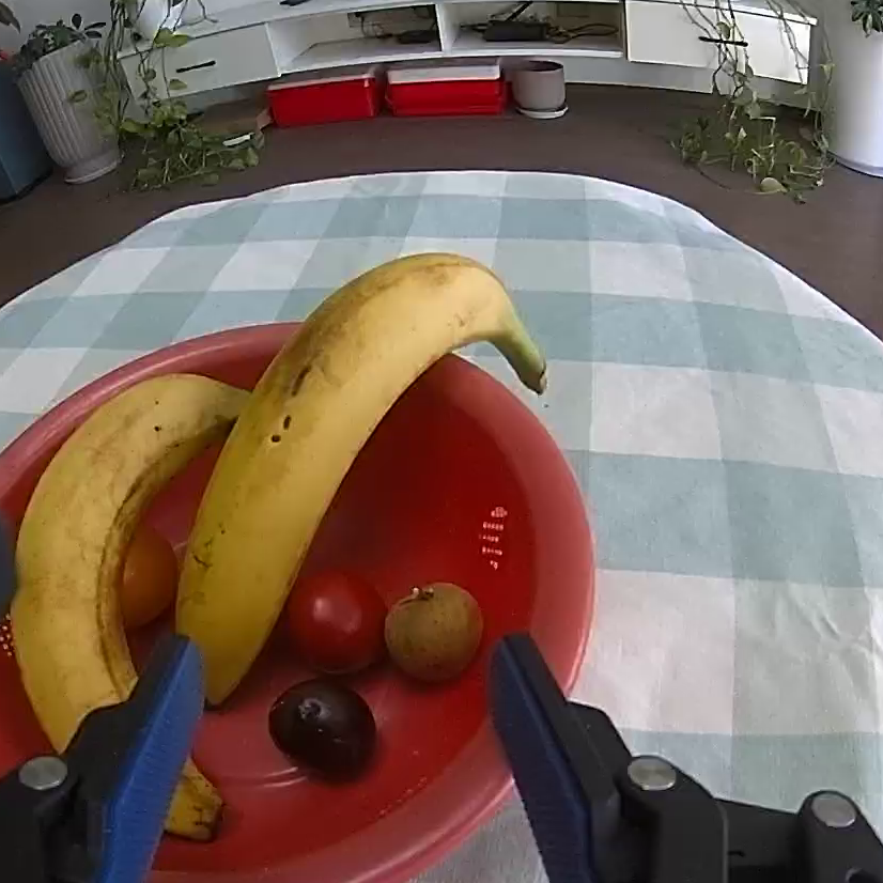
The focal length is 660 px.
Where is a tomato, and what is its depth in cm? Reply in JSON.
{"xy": [337, 622], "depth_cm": 17.6}
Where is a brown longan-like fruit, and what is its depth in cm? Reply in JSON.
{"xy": [433, 633], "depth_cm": 16.6}
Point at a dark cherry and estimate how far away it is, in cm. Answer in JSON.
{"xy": [323, 729], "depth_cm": 16.0}
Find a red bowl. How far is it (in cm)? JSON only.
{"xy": [513, 478], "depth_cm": 16.8}
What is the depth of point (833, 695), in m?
0.150
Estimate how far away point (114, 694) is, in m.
0.160
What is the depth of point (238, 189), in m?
1.612
